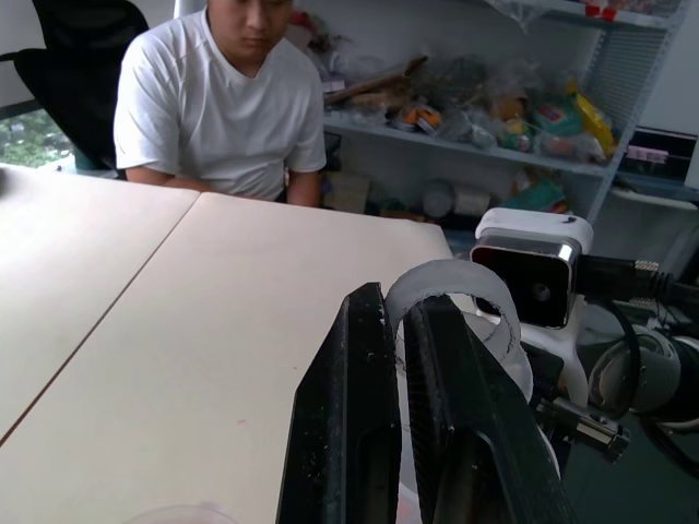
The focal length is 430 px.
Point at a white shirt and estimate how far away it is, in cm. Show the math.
Location: (225, 103)
Endpoints: (120, 80), (322, 127)
Size in pixels = √((322 − 120)² + (127 − 80)²) = 207 px
Physical size ≈ 45.8 cm
Depth = focal length × physical size ÷ size in pixels = 430 × 45.8 ÷ 207 = 95.1 cm
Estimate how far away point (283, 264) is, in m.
0.53
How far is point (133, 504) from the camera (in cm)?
26.1
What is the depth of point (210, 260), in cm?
51.2
